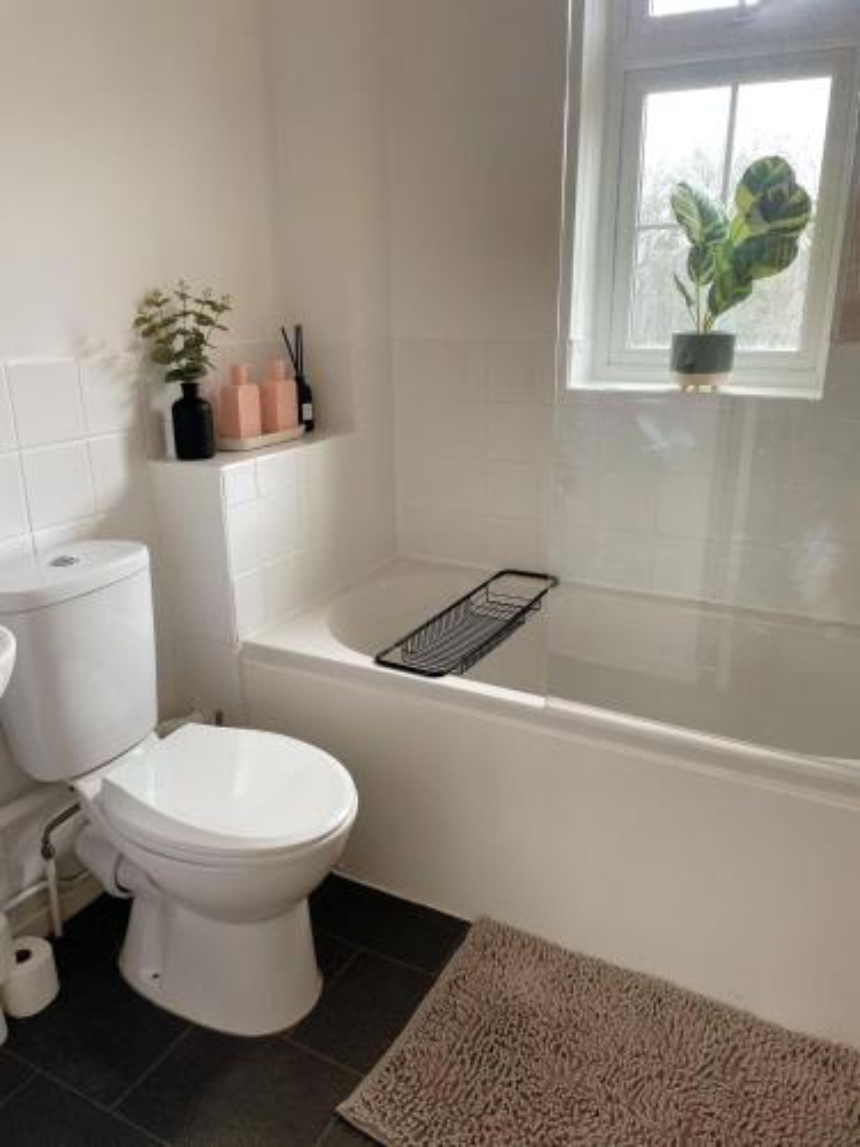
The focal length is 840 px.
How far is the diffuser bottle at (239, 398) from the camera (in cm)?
208.0
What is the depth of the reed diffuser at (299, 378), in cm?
236.7
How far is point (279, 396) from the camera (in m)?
2.211
